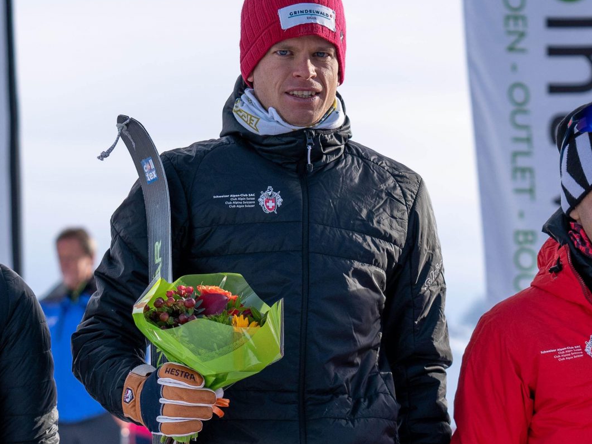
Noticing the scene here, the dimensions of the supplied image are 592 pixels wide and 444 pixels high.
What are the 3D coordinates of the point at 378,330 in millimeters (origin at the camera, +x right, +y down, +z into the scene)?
(179, 236, 5193)

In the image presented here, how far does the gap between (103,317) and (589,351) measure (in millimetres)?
1053

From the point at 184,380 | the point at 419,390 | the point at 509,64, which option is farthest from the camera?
the point at 509,64

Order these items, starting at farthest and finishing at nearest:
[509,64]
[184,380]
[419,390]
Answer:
[509,64], [419,390], [184,380]

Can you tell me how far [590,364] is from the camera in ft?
16.7

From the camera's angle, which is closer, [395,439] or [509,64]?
[395,439]

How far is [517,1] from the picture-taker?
12.9 m

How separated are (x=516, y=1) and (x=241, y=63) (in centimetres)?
757

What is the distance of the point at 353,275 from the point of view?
16.6 ft

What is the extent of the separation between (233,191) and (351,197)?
0.89ft

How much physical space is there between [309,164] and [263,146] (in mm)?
115

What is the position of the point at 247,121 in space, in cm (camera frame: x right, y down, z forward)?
(-10, -22, 520)

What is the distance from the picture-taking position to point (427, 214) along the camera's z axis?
5.51m

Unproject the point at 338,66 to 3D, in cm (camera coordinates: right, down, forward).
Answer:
(9, -35, 538)

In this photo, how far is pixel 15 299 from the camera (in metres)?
5.05

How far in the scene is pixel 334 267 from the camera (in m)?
5.00

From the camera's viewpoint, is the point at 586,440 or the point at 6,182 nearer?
the point at 586,440

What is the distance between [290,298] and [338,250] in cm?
17

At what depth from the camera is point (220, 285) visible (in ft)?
15.5

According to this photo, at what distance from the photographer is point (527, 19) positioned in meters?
12.8

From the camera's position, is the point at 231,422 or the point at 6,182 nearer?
the point at 231,422

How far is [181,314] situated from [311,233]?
57 cm

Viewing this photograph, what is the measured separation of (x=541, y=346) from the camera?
5169 mm
